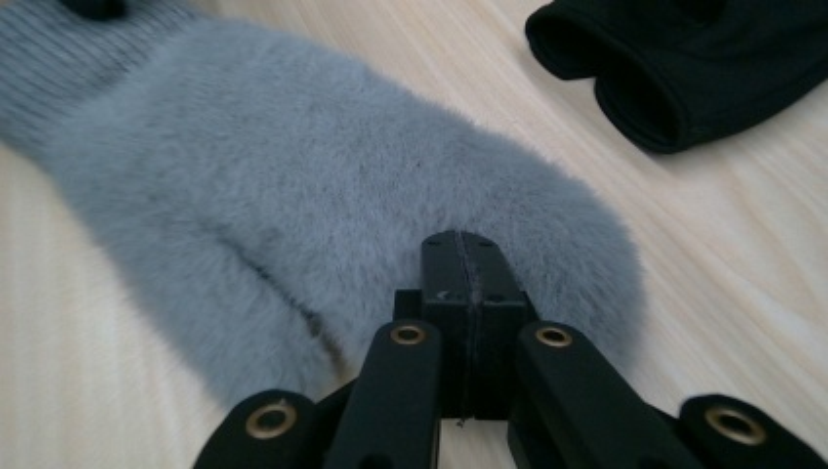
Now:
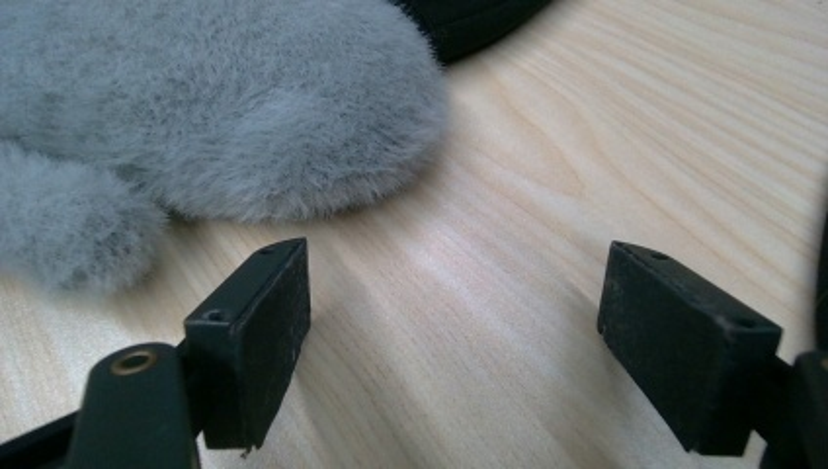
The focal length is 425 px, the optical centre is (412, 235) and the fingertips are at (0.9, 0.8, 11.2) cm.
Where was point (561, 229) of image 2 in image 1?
[792, 352]
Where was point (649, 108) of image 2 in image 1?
out of view
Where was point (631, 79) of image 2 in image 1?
out of view
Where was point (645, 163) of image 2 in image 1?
out of view
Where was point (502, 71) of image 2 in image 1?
[739, 164]
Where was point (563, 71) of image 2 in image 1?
[805, 175]
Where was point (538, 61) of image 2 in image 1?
[778, 159]
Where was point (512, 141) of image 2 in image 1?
[744, 244]
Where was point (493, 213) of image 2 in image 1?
[725, 319]
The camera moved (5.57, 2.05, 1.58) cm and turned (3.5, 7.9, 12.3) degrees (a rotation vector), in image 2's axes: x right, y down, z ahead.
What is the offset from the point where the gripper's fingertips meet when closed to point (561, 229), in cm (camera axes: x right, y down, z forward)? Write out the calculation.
Same point in image 1: (792, 352)
Lens distortion: small
With the camera's turn undone = (792, 352) rotated by (-3.5, -7.9, -12.3) degrees = (718, 296)
Disparity in x = 718 - 561 = 157 px
Pixels from centre = 718 - 412 = 306 px
Depth = (focal length * move right - pixels from centre * move ahead) / disparity = (425 * 5.57 - 306 * 1.58) / 157 = (2367.25 - 483.48) / 157 = 1883.77 / 157 = 12.0 cm
Right of the camera = (x - centre x) * depth / focal length = (561 - 412) * 12.0 / 425 = 4.2 cm
Down from the camera = (y - centre y) * depth / focal length = (229 - 235) * 12.0 / 425 = -0.2 cm
Offset = (right, down, depth) - fingertips = (4.2, -0.2, 12.0) - (0.9, 0.8, 11.2) = (3.3, -1.0, 0.8) cm
Between the fingers? maybe
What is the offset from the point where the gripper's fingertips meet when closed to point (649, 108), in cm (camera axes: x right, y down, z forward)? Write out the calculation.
Same point in image 1: out of view, so can't triangulate
Depth by eye ~ 14.1 cm
Right of the camera = (x - centre x) * depth / focal length = (649 - 412) * 14.1 / 425 = 7.9 cm
Down from the camera = (y - centre y) * depth / focal length = (108 - 235) * 14.1 / 425 = -4.2 cm
Offset = (right, down, depth) - fingertips = (7.9, -4.2, 14.1) - (0.9, 0.8, 11.2) = (7.0, -5.0, 2.9) cm
Between the fingers? no
